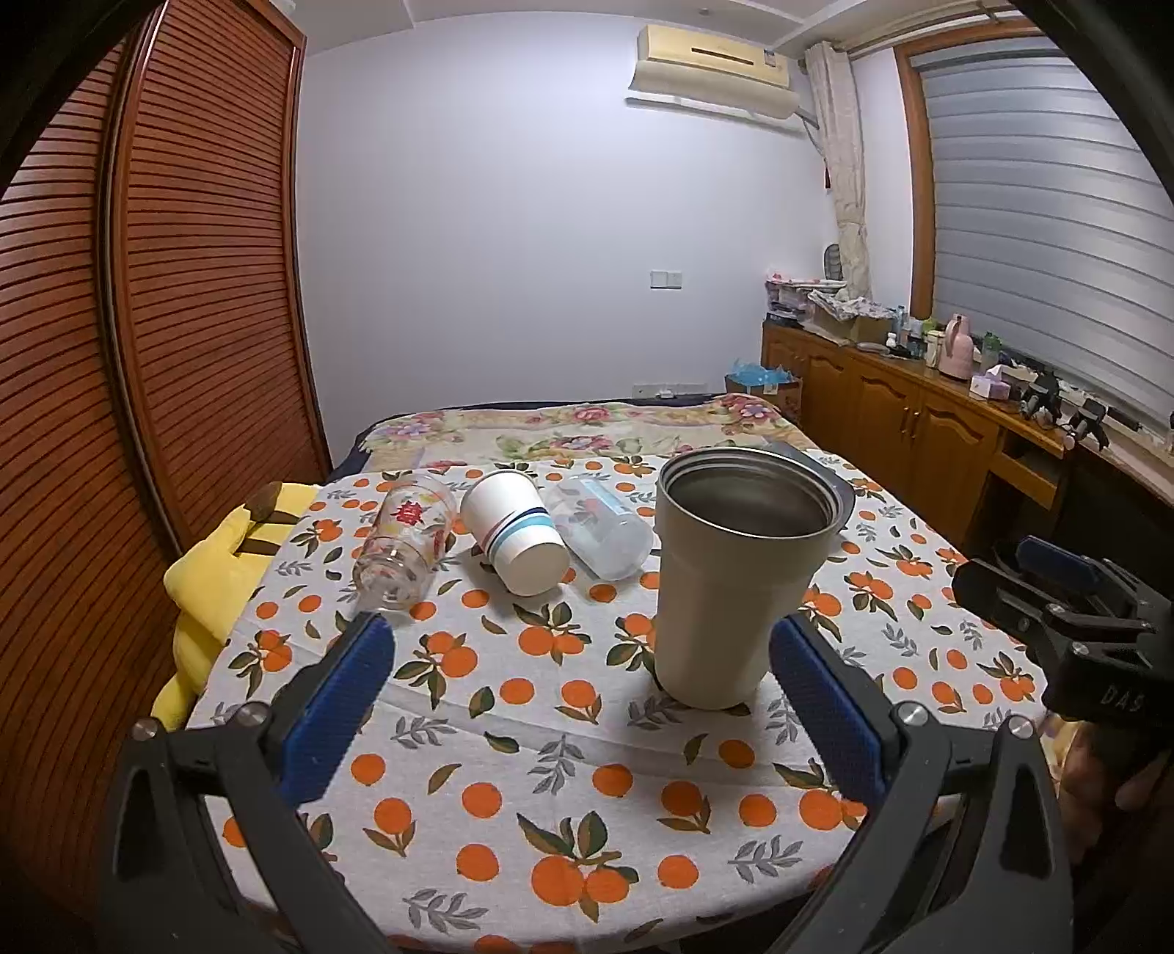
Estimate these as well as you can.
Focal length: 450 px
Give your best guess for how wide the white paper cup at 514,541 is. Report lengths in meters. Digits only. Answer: 0.058
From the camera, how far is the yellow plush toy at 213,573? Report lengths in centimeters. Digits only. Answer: 41.7
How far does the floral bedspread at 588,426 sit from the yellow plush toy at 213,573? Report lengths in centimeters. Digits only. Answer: 112.0
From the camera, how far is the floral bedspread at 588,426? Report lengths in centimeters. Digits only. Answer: 138.5
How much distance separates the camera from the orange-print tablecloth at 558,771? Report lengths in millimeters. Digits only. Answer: 202
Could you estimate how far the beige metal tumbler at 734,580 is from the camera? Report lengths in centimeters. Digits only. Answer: 17.7
